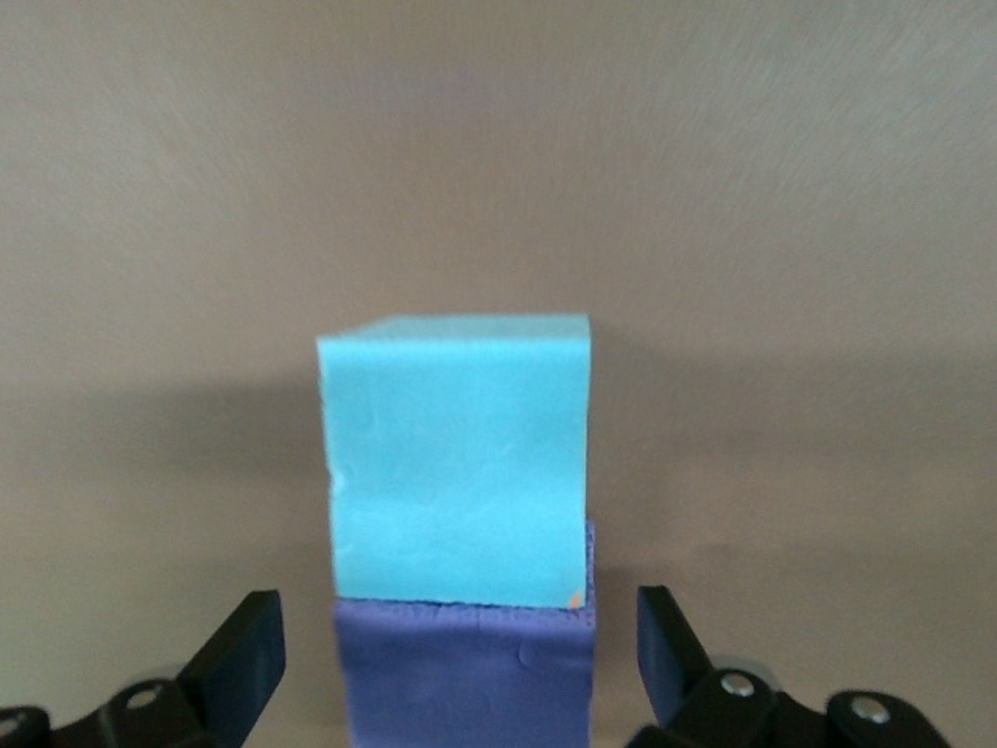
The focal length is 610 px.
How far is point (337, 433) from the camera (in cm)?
13.1
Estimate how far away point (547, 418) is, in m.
0.124
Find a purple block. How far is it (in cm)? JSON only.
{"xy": [441, 677], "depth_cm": 13.8}
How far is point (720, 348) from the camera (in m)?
0.176
